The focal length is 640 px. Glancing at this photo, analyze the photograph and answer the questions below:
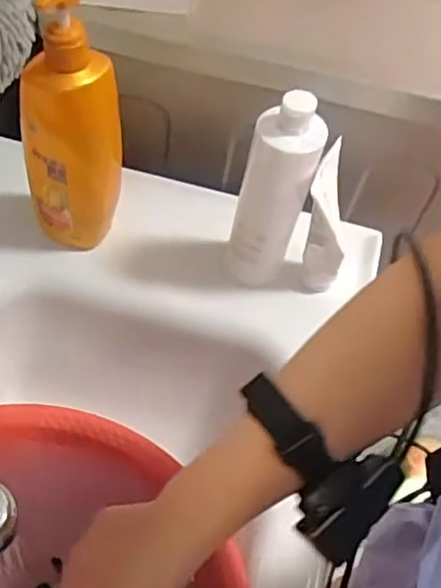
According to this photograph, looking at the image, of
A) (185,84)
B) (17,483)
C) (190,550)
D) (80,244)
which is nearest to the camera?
(190,550)

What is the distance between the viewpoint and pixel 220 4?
0.77 meters

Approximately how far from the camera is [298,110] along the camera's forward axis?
0.55 m

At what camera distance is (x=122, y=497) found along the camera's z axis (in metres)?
0.57

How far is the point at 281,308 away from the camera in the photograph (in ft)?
2.22

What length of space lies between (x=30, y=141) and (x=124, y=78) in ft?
0.69

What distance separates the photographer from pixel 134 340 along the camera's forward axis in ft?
2.18

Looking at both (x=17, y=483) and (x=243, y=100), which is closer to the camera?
(x=17, y=483)

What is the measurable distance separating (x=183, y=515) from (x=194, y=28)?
1.785ft

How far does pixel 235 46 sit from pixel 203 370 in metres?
0.34

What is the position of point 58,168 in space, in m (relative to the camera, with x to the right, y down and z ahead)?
(-0.152, -0.114, 0.591)

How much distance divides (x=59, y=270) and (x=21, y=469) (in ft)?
0.72

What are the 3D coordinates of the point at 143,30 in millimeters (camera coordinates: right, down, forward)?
(-88, -279, 720)

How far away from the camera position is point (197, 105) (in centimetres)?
77.8

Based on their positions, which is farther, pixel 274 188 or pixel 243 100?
pixel 243 100

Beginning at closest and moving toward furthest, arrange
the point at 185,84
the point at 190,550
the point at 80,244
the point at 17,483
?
the point at 190,550
the point at 17,483
the point at 80,244
the point at 185,84

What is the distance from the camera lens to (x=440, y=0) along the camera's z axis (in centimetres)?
82.9

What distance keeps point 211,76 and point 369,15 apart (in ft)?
0.69

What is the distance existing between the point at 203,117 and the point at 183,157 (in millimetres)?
71

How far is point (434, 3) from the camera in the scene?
824 mm

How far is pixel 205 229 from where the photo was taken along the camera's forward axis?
2.471 feet

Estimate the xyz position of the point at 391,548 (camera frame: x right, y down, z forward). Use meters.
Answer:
(0.117, 0.180, 0.453)

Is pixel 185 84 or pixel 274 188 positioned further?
pixel 185 84
